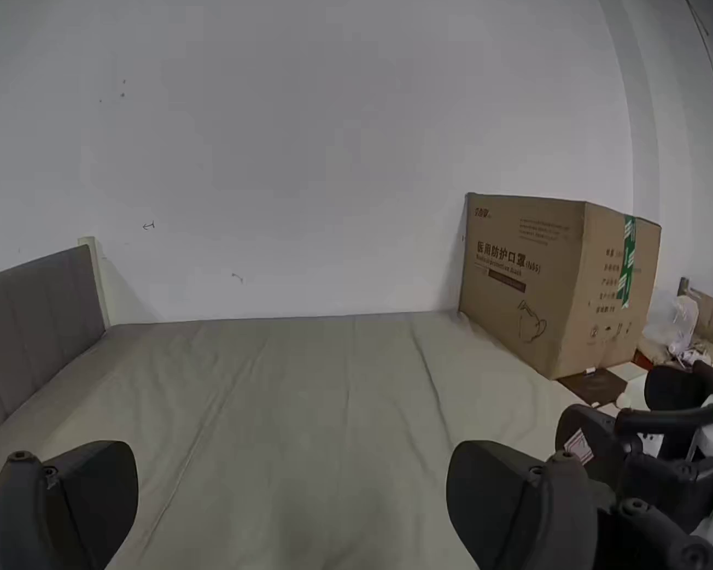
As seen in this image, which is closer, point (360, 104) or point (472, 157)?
point (360, 104)

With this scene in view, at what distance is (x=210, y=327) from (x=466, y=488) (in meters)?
1.104

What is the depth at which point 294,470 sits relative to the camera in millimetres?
459

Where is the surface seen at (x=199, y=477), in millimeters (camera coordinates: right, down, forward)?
(-249, 326, 405)

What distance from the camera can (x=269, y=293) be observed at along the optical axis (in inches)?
44.91

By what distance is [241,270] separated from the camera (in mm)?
1094

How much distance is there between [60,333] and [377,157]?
1.257 metres

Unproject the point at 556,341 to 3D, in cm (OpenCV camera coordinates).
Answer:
(58.2, 14.7, 78.2)

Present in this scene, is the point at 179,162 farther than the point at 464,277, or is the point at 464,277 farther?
the point at 464,277

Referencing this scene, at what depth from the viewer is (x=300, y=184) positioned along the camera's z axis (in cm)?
106.8

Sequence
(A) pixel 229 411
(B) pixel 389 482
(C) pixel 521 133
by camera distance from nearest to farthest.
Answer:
1. (B) pixel 389 482
2. (A) pixel 229 411
3. (C) pixel 521 133

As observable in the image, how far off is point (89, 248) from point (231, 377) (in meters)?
0.801

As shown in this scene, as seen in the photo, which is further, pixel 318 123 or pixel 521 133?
pixel 521 133

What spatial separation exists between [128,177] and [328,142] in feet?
2.495

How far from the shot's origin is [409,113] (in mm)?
1089

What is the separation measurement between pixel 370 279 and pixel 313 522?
0.939 meters

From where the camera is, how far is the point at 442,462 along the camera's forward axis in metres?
0.496

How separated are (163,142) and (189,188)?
8.25 inches

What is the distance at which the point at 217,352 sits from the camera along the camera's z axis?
852 mm

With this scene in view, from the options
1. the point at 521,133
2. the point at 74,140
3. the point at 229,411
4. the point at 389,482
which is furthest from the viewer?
the point at 521,133

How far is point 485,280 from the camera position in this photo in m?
1.150

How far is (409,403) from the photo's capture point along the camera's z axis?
2.211 ft

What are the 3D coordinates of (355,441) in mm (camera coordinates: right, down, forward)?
(7, 296, 544)
